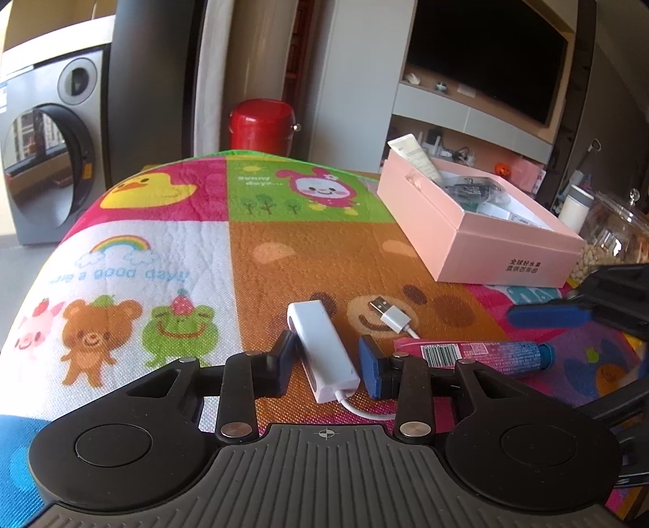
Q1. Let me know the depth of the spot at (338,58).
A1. 132.8cm

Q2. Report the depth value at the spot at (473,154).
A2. 219.1cm

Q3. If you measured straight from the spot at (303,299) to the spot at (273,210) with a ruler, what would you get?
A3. 13.9cm

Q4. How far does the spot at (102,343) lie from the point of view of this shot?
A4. 13.3cm

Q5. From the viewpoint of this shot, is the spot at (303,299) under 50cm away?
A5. yes

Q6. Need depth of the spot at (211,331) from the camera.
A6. 16.7cm

